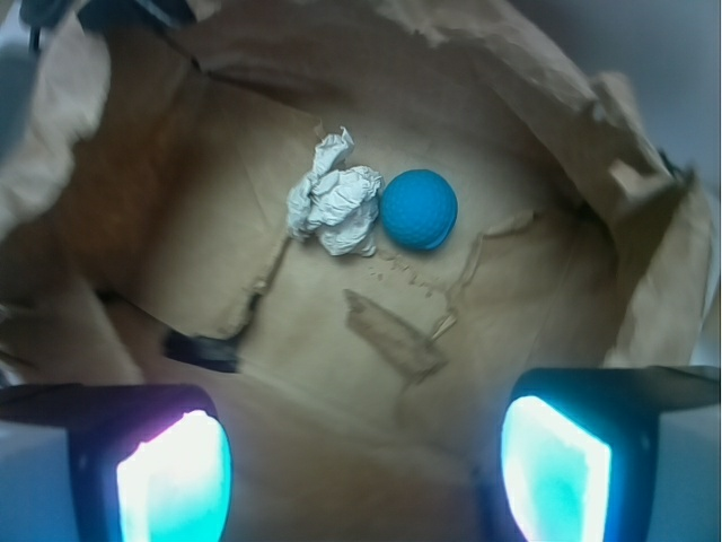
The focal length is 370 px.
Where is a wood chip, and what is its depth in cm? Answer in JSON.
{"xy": [394, 334], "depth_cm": 20.2}
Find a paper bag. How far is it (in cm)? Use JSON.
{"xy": [135, 216], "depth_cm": 23.0}
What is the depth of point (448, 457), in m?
0.211
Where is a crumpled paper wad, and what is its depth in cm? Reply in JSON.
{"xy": [334, 209], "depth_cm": 17.6}
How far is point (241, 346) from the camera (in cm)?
23.1
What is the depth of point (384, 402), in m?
0.221
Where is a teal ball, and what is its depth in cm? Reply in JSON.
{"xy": [419, 209], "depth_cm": 18.0}
